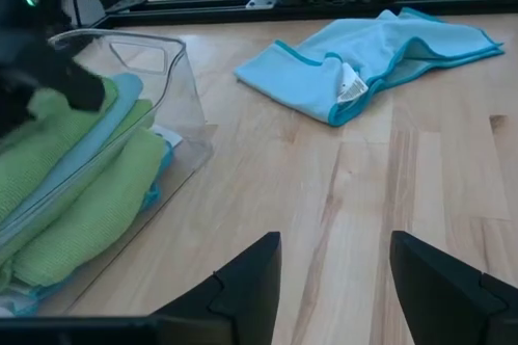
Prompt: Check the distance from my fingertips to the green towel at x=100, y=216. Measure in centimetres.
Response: 22.4 cm

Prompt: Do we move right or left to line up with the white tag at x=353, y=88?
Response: right

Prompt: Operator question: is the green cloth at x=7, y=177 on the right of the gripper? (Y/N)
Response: N

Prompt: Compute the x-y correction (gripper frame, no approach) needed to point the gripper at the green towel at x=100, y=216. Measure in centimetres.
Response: left by 17.0 cm and down by 5.1 cm

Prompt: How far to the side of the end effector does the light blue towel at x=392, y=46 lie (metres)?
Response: right by 0.095 m

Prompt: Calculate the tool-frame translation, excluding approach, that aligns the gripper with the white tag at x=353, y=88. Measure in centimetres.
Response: right by 3.8 cm and up by 3.5 cm

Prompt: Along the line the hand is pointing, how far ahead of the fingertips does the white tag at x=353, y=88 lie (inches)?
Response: 10.8 in

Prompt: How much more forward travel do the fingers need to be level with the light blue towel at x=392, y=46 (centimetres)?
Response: 35.3 cm

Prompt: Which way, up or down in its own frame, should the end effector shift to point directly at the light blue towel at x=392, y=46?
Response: up

